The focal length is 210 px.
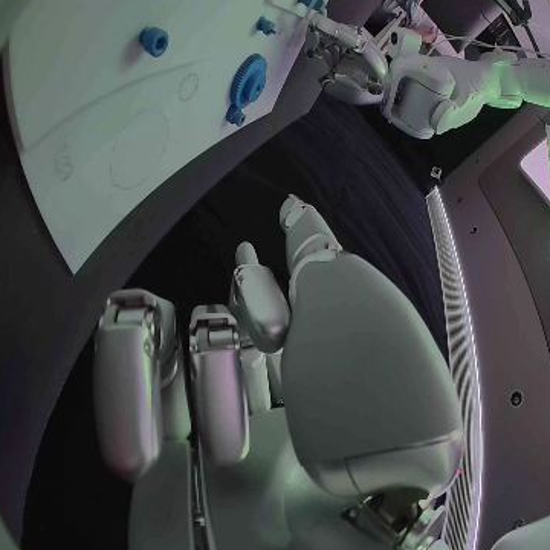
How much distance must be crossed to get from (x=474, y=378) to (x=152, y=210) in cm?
178.6

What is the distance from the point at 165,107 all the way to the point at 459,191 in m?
2.827

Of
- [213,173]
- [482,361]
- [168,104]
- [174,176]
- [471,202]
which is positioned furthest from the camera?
[471,202]

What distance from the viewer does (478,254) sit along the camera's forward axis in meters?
1.251

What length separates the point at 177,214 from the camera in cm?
32.8

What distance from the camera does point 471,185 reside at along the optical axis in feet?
5.153

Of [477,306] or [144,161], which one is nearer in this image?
[144,161]

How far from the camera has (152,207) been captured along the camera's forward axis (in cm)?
24.2

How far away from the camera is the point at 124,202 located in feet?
0.559

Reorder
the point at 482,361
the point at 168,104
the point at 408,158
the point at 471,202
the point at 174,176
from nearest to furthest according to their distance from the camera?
the point at 168,104
the point at 174,176
the point at 482,361
the point at 471,202
the point at 408,158

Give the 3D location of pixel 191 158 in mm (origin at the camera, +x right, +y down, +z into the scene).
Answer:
(-110, -121, 243)

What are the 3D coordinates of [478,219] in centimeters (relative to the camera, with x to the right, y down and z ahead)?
(198.7, -47.9, 136.1)

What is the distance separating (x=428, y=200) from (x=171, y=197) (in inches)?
113.14

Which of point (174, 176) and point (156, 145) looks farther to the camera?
point (174, 176)

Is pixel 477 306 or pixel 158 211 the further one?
pixel 477 306

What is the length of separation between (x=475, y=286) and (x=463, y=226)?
2.130 ft

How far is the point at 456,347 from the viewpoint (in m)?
1.109

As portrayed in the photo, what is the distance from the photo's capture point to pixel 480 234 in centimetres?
129.5

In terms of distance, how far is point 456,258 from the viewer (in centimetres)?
147.0

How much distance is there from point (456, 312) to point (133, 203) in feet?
6.365

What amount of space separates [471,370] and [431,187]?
6.484 feet

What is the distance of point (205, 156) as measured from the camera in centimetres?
30.2

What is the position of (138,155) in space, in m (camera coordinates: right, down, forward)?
(-0.124, -0.085, 0.153)
